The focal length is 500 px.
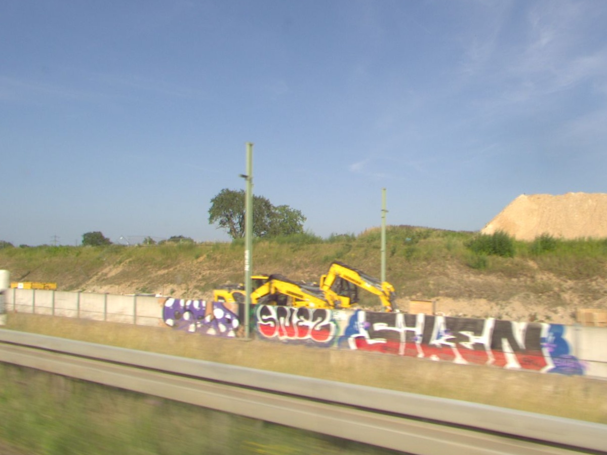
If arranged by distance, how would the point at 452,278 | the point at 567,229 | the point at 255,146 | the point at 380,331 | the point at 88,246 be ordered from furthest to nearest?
1. the point at 88,246
2. the point at 567,229
3. the point at 452,278
4. the point at 255,146
5. the point at 380,331

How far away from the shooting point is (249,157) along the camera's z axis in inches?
865

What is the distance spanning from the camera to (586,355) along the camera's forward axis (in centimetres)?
1422

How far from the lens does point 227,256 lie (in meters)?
59.5

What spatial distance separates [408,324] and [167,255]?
51.6 m

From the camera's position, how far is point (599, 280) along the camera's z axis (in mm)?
39227

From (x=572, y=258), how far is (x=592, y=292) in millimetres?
5786

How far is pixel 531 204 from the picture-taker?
59842 mm

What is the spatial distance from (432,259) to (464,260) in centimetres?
288

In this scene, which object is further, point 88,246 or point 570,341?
point 88,246

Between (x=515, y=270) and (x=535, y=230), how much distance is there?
619 inches

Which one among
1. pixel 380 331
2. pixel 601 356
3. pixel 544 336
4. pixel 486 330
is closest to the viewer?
pixel 601 356

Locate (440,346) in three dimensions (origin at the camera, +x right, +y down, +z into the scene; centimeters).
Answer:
(476, 396, 1682)

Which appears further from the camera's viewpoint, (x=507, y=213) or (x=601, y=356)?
(x=507, y=213)

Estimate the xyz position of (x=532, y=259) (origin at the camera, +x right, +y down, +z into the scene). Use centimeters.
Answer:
(2109, 287, 4454)

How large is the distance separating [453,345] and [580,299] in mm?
26839

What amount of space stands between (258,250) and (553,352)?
146 ft

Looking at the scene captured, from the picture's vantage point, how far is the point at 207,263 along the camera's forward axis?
2349 inches

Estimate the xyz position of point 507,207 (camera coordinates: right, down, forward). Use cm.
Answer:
(2603, -251, 6215)

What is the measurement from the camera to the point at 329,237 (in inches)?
2099

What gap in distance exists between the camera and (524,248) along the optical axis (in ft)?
153

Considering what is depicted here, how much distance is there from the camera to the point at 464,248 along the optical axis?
155 ft

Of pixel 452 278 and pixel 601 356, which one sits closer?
pixel 601 356
